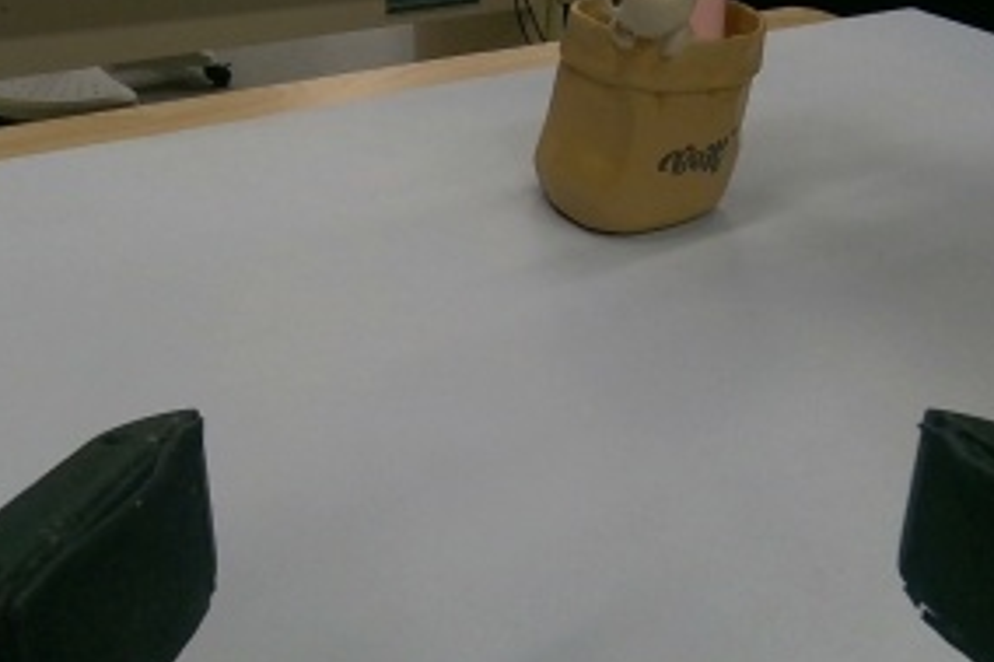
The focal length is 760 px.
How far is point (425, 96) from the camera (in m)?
0.426
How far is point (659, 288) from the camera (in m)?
0.288
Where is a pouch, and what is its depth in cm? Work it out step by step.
Pixel: (645, 127)
Edge pixels: (553, 90), (741, 133)
Size in the image = sqrt((741 - 553)^2 + (133 - 90)^2) = 193 px
Real size: about 7.7 cm
Depth = focal length * real size / size in the image = 760 * 7.7 / 193 = 30.3 cm
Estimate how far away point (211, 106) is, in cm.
45.4
